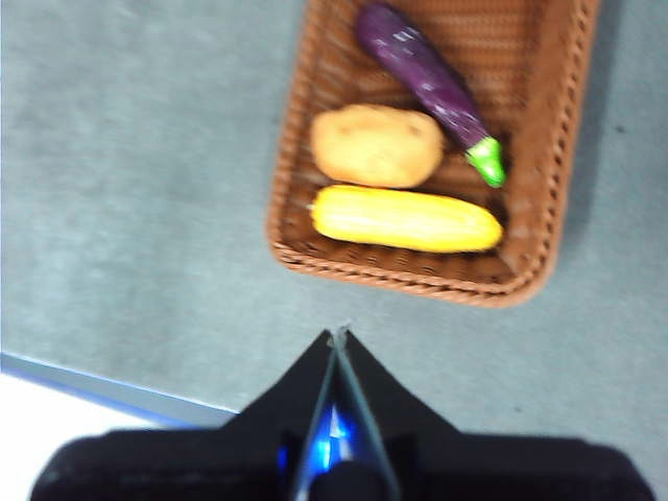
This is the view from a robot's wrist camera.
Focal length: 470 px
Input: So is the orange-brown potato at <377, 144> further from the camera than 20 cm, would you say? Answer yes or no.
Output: yes
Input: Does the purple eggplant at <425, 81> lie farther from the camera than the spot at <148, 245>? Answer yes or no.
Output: no
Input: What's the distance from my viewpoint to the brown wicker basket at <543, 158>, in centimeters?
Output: 29.4 cm
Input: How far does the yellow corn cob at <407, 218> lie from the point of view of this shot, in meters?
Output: 0.324 m
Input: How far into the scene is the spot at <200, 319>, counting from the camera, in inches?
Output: 16.8 in
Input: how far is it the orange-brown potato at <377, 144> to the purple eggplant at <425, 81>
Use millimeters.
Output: 62 mm
